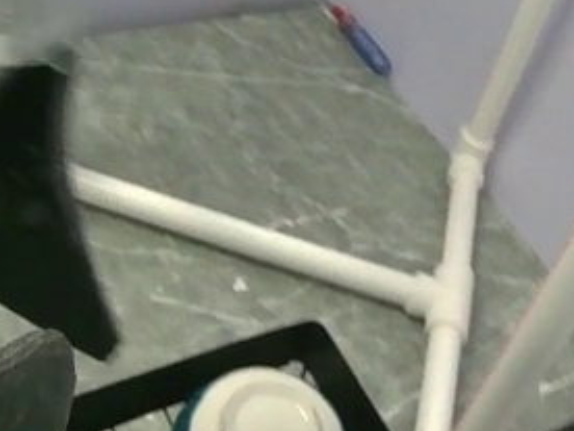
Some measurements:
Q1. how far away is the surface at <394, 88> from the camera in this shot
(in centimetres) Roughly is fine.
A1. Roughly 93 centimetres

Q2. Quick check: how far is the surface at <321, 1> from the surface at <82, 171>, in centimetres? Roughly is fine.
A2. Roughly 41 centimetres

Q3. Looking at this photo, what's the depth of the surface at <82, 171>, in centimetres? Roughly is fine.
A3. Roughly 72 centimetres

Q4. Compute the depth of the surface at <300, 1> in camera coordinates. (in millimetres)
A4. Roughly 1009 millimetres

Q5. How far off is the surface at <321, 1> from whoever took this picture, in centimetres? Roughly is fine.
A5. Roughly 102 centimetres

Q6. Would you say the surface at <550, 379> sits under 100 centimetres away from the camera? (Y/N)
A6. Y

